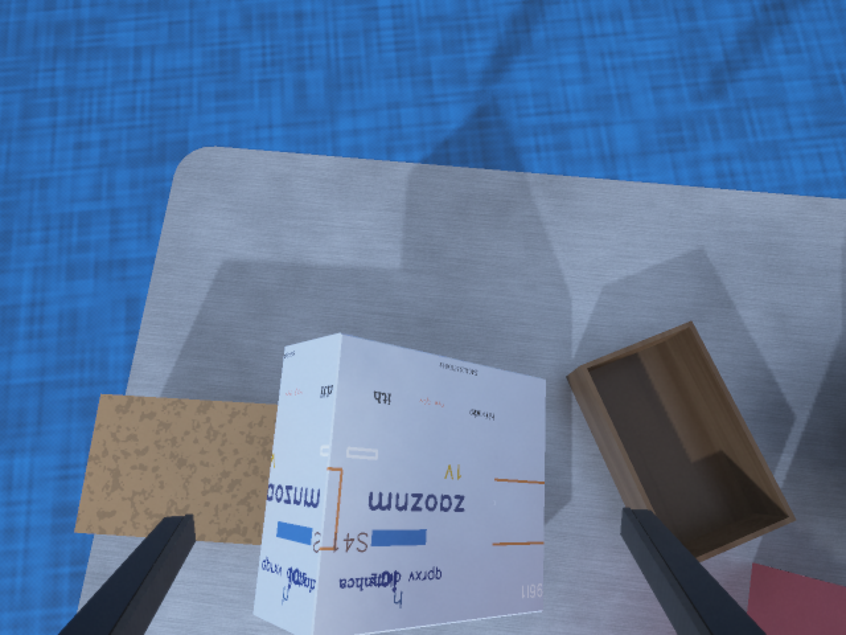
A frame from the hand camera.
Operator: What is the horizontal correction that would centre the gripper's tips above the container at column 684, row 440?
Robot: 105mm.
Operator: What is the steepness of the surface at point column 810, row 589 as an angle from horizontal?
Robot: 90 degrees.
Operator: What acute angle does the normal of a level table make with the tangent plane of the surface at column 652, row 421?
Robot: 90 degrees.
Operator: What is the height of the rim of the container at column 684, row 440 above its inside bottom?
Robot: 26mm.
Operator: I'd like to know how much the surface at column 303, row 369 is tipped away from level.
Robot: 49 degrees.
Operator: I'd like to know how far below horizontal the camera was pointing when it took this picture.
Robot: 75 degrees.
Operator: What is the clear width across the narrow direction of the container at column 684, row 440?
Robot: 46mm.
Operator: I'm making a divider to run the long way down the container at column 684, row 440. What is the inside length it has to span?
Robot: 79mm.
